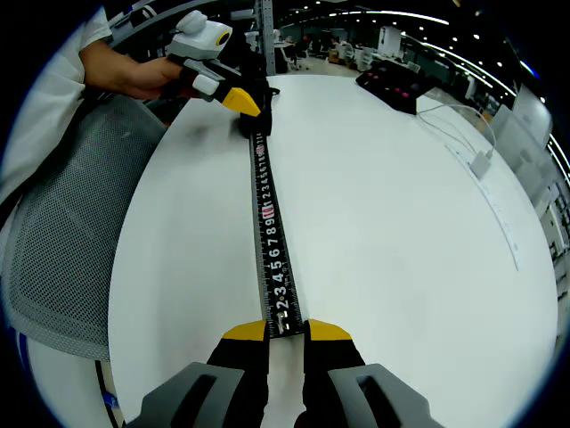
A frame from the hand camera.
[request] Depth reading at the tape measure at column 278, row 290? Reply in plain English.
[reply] About 0.128 m from the camera.
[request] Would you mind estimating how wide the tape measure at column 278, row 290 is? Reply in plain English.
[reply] That'd be about 0.024 m.
